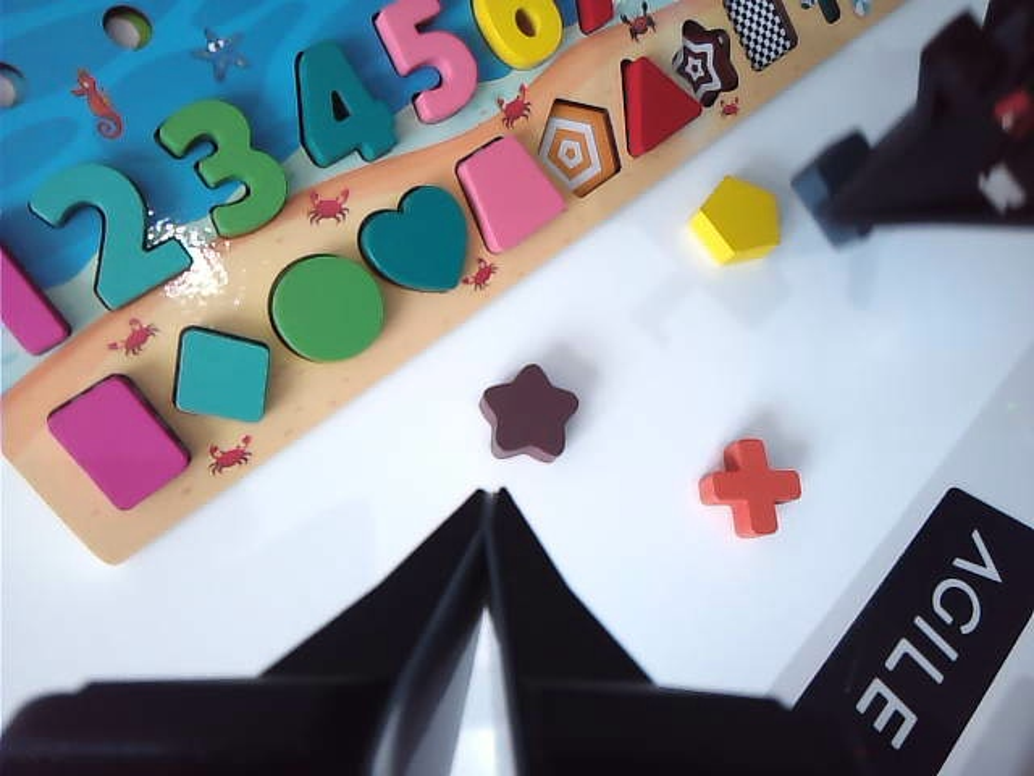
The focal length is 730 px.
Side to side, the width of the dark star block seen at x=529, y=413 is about 3.4 cm.
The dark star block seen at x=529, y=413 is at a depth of 25.9 cm.
